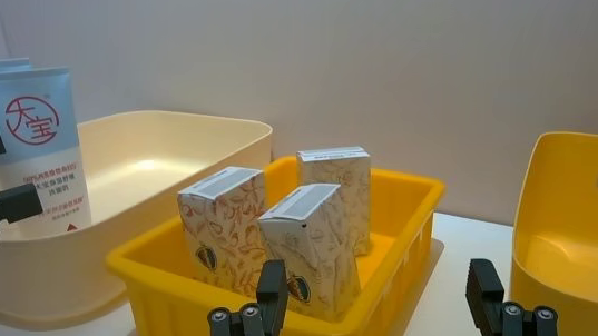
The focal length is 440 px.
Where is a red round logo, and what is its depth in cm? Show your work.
Pixel: (33, 120)
Edges: (32, 97), (32, 144)
Size in pixels = 144 - 97 = 47 px
Actual size ≈ 4.4 cm
Depth = focal length · actual size / size in pixels = 440 · 4.4 / 47 = 41.2 cm
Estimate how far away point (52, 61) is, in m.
0.71
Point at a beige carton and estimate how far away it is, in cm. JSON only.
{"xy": [222, 206], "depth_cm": 30.6}
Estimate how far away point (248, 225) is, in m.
0.34
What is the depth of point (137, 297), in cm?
28.6
